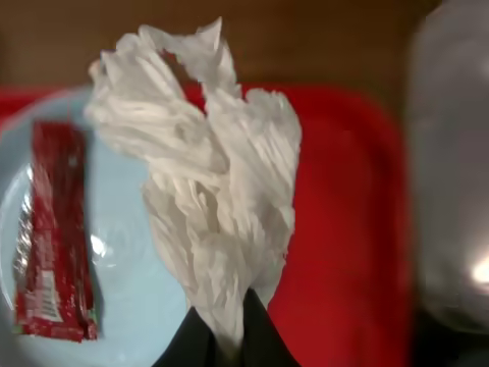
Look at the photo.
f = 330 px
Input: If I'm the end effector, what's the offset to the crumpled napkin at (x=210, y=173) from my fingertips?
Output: 5 millimetres left, 31 millimetres up and 23 millimetres forward
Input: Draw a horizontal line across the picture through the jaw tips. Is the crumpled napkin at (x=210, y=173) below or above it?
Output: above
